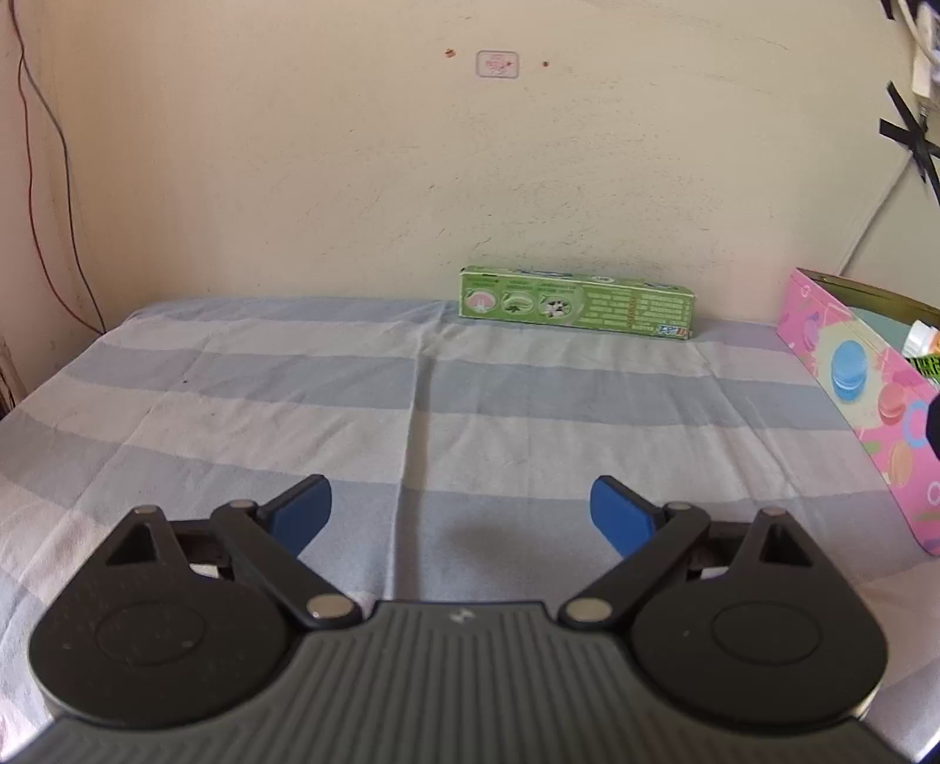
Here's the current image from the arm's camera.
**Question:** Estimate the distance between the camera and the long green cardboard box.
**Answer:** Approximately 0.324 metres.

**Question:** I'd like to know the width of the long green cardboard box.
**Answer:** It measures about 0.040 metres.

